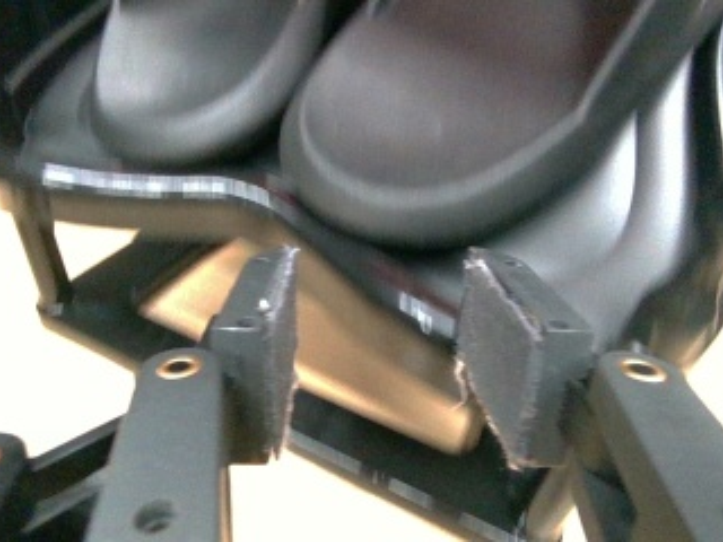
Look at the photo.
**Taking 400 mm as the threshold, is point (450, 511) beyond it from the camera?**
No.

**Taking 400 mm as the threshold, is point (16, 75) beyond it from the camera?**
No.

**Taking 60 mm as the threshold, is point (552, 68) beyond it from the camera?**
Yes.

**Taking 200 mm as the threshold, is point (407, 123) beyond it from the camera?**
No.

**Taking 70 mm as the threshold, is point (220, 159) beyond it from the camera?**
Yes.

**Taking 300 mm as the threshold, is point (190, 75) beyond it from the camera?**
No.

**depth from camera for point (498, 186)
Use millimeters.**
148 mm.

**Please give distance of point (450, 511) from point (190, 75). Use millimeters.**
186 mm.

